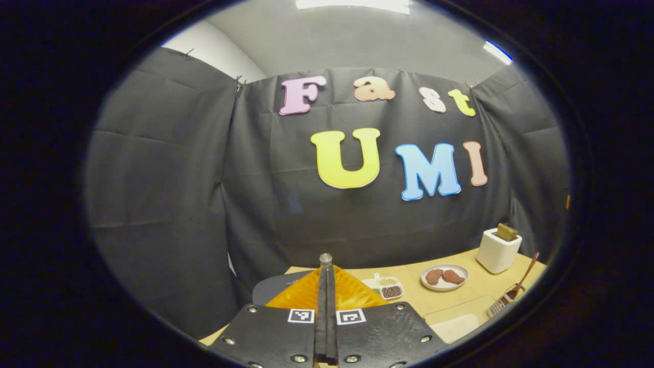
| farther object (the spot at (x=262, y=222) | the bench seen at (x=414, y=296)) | spot at (x=262, y=222) |
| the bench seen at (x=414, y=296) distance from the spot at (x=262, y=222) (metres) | 0.82 |
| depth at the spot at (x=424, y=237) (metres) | 0.72 |
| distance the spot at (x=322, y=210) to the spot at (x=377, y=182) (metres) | 0.31 |
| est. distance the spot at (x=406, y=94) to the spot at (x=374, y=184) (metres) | 0.71 |
